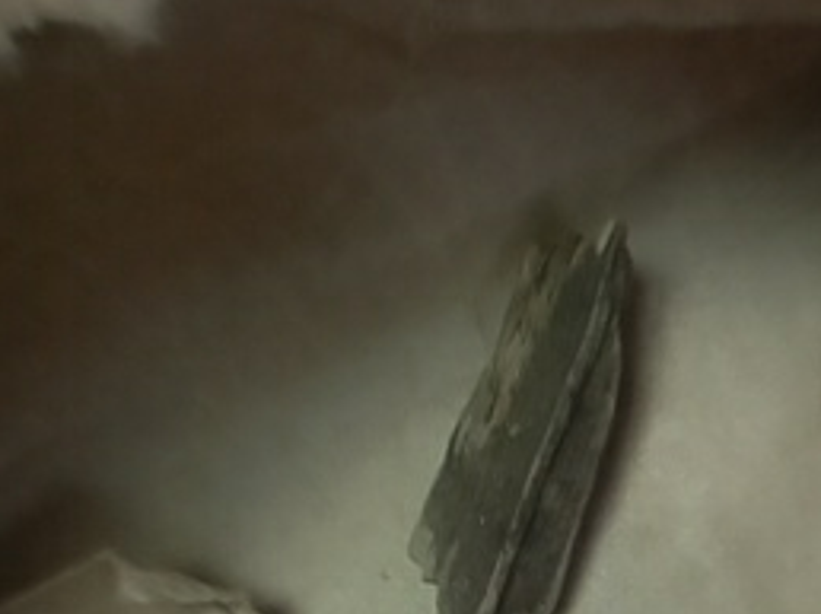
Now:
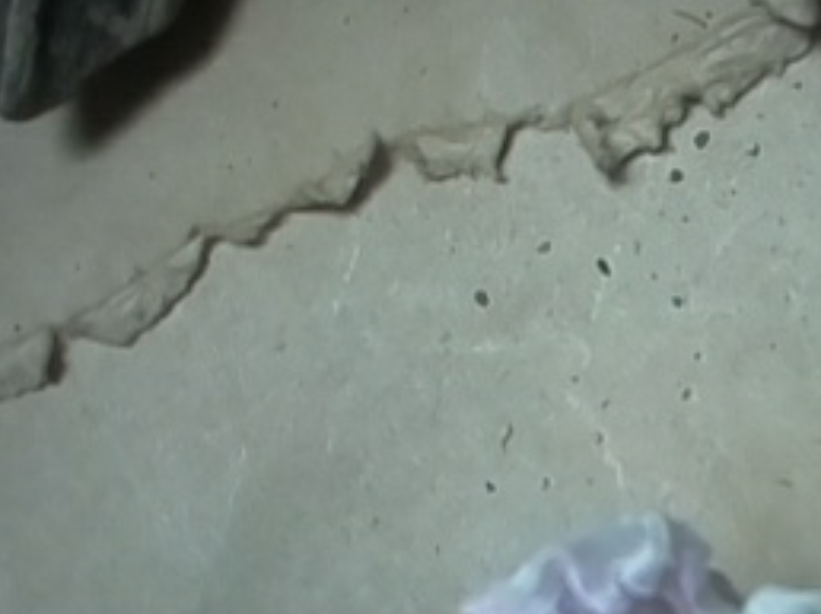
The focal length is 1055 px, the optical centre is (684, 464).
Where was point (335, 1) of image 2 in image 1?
[641, 593]
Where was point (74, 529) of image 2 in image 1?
out of view
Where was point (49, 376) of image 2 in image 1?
out of view
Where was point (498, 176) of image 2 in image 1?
out of view
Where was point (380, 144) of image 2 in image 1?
out of view
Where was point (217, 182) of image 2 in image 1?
out of view
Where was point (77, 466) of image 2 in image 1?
out of view
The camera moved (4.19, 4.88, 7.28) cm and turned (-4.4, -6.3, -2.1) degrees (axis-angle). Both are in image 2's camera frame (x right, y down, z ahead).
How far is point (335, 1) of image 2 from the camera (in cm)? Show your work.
Same point in image 1: (641, 593)
Lens distortion: too large to triangulate
Estimated depth ≈ 9.2 cm
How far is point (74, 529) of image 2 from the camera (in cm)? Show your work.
Same point in image 1: out of view, so can't triangulate
Estimated depth ≈ 9.0 cm
